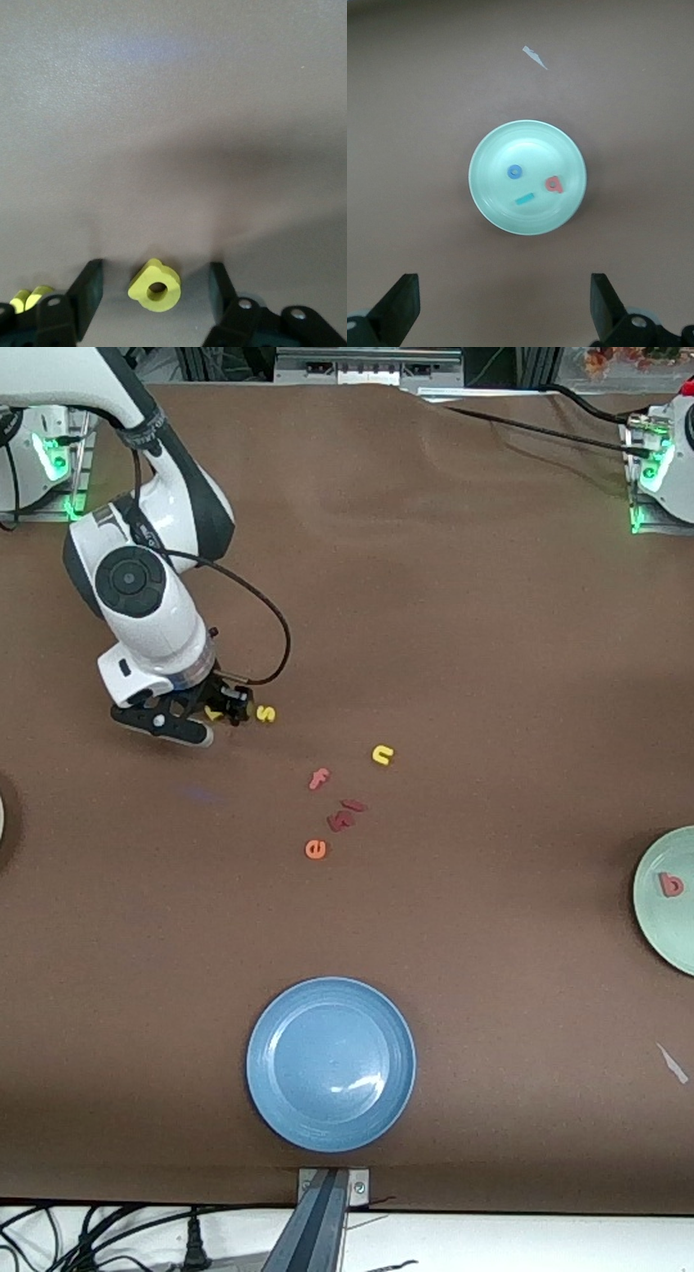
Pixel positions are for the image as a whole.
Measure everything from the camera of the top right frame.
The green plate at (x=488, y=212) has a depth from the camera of 50.9cm.
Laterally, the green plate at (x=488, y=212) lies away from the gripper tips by 5.3cm left.
